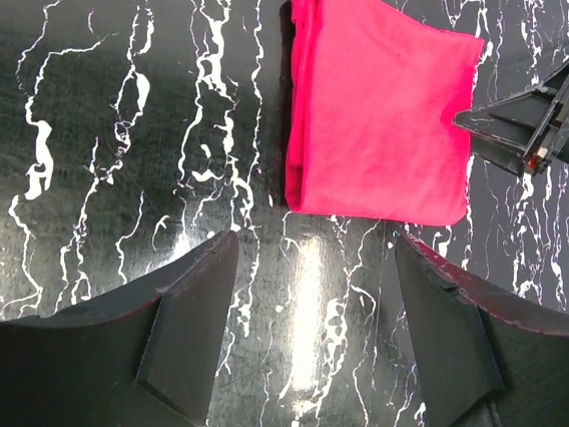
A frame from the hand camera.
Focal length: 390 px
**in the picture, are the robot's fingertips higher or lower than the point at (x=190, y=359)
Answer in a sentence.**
In the picture, the robot's fingertips appear higher than the point at (x=190, y=359).

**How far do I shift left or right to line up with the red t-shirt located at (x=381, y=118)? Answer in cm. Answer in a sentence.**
Laterally, the red t-shirt located at (x=381, y=118) lies away from the gripper tips by 5.7 centimetres to the right.

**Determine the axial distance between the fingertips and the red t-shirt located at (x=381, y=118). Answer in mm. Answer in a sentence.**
The along-axis distance from the fingertips to the red t-shirt located at (x=381, y=118) works out to 213 millimetres.

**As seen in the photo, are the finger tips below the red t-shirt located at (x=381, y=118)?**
Yes.

